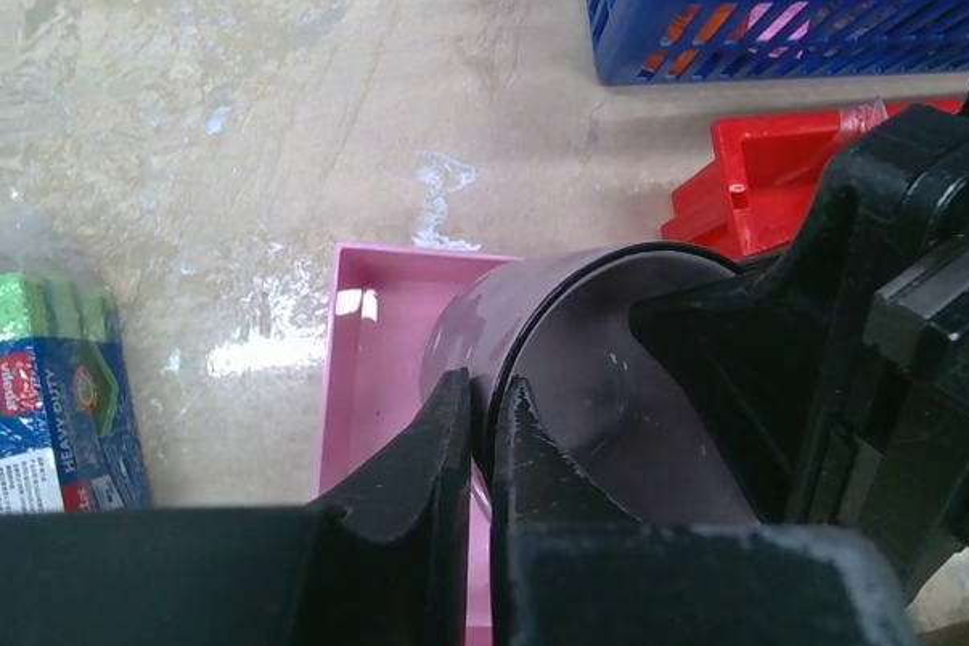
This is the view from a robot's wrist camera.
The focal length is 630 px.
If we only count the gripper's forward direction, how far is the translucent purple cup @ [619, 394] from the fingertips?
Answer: 0.027 m
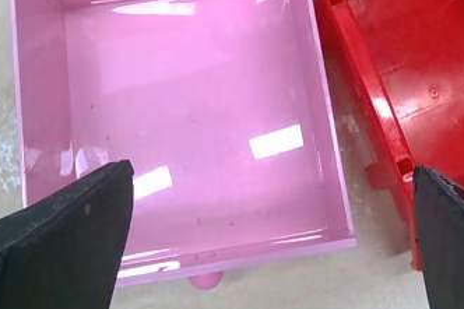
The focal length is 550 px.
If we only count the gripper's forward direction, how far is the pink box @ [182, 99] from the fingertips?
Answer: 0.135 m
